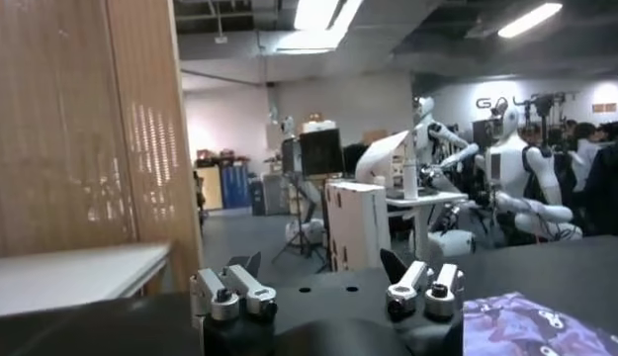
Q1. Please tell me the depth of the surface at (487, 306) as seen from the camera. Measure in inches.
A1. roughly 15.7 in

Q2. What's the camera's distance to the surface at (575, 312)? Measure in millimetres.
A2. roughly 441 mm

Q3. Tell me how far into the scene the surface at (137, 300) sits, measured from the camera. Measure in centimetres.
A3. roughly 61.7 cm

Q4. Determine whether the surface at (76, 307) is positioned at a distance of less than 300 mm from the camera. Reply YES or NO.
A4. NO

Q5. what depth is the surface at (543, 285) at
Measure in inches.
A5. roughly 20.7 in

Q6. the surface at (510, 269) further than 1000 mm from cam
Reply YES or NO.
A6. NO

